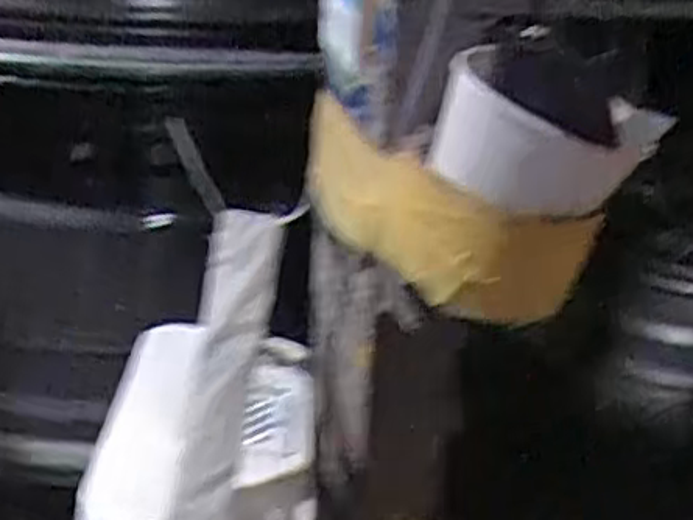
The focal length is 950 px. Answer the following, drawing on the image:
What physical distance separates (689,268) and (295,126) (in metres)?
0.549

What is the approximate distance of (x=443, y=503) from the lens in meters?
0.499

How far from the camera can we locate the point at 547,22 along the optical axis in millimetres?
409

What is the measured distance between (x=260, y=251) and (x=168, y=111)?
7.36 inches

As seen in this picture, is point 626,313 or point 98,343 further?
point 626,313

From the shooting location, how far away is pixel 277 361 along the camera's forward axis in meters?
0.553

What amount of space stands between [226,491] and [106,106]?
0.889 feet

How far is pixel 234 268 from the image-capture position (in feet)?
1.402

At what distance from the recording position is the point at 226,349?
418 millimetres

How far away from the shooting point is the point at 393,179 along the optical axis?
1.262ft

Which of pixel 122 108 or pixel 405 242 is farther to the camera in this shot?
pixel 122 108

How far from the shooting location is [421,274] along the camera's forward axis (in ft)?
1.259

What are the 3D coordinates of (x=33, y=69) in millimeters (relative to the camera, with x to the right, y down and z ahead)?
(-178, -109, 547)

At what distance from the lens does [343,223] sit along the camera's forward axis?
410 mm

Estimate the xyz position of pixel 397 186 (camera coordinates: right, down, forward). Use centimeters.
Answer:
(2.1, -3.0, 38.0)

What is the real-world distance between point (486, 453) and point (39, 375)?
58.4 cm

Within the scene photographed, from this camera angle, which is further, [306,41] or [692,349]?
[692,349]

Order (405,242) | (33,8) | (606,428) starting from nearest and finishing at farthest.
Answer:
(405,242) < (33,8) < (606,428)

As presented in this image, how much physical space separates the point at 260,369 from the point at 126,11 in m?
0.218

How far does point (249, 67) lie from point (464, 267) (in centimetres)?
26.3

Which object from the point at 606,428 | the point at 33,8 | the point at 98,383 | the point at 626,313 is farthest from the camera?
the point at 606,428

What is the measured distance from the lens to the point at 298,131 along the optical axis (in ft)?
2.061

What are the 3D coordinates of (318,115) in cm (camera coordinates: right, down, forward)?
(-1.2, -6.3, 41.7)
